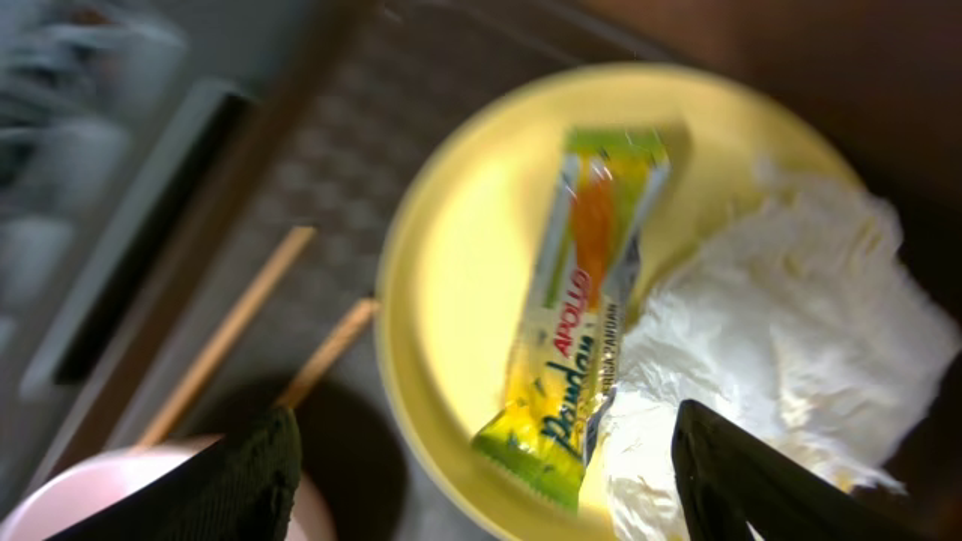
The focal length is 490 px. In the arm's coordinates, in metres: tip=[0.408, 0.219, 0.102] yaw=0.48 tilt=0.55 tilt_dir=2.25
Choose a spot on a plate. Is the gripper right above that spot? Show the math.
Plate: pixel (472, 215)
Where the gripper would land: (506, 388)
Error right in the picture ≈ -0.014 m
Error up in the picture ≈ 0.068 m
Picture right, in the arm's axes = (cos(yaw), sin(yaw)) = (cos(0.48), sin(0.48)) = (0.887, 0.462)
Picture up, in the arm's axes = (-sin(yaw), cos(yaw)) = (-0.462, 0.887)
Move = error right × picture right + error up × picture up = -0.014 × (0.887, 0.462) + 0.068 × (-0.462, 0.887) = (-0.044, 0.054) m
Goal = tip + move = (0.408, 0.219) + (-0.044, 0.054) = (0.364, 0.273) m
Length of the move = √((-0.044)² + 0.054²) = 0.070 m
Lined up (within 0.02 m)? 0.070 ≥ 0.02, so no
